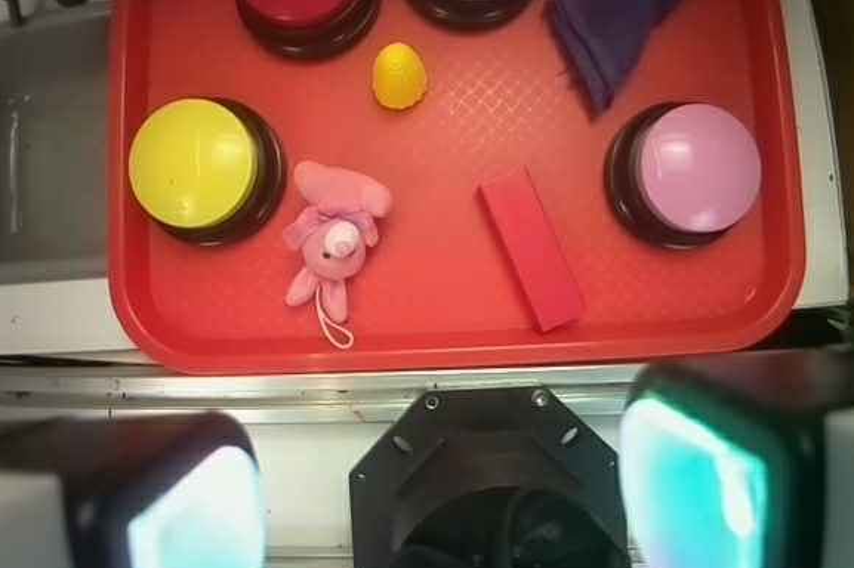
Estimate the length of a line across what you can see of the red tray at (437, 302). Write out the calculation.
Physical span ~ 41.7 cm
Opposite edges: (110, 139), (795, 139)
Apparent span = 795 - 110 = 685 px
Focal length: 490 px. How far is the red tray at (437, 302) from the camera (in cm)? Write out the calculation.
Depth = focal length * physical span / apparent span = 490 * 41.7 / 685 = 29.8 cm
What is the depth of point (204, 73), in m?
0.29
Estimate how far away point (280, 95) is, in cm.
29.1
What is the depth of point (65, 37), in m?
0.30
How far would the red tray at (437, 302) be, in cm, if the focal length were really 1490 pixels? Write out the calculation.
Depth = focal length * physical span / apparent span = 1490 * 41.7 / 685 = 90.7 cm
